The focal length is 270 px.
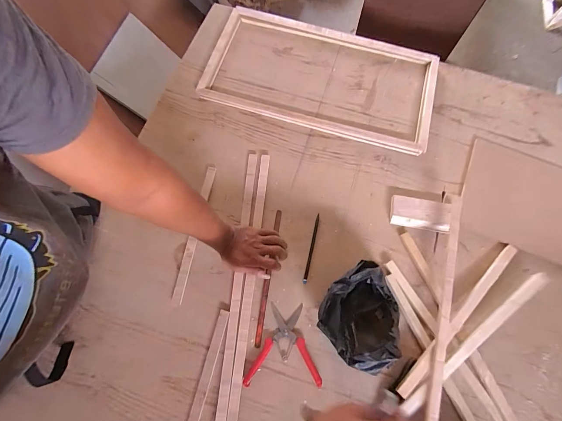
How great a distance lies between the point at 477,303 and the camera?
574mm

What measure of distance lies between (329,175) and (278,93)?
285mm

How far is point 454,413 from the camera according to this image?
0.522 meters

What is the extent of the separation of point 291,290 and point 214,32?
31.42 inches

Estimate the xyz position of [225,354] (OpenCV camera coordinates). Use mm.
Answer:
(-115, 303, 568)

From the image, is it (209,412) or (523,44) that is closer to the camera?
(209,412)

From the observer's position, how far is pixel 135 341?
22.73 inches

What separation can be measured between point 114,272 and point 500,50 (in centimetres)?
229.8

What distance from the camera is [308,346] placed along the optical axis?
580mm

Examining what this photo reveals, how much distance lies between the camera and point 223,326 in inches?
23.06

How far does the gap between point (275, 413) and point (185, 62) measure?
91.7 cm

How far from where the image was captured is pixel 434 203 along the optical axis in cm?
65.1

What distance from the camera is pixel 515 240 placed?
62.9 centimetres

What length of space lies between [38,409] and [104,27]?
1516mm

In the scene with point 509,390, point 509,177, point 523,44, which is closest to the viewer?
point 509,390

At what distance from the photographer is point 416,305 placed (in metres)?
0.585

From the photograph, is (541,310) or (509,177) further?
(509,177)

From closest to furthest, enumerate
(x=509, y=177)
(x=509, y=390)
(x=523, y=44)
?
1. (x=509, y=390)
2. (x=509, y=177)
3. (x=523, y=44)

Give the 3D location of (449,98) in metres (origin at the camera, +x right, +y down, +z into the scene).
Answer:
(0.466, -0.310, 0.749)

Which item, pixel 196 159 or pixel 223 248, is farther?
pixel 196 159

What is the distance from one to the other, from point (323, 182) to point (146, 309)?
0.506 meters

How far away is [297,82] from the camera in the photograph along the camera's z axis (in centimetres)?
78.9

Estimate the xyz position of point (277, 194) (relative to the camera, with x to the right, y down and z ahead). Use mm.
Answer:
(-8, -40, 688)
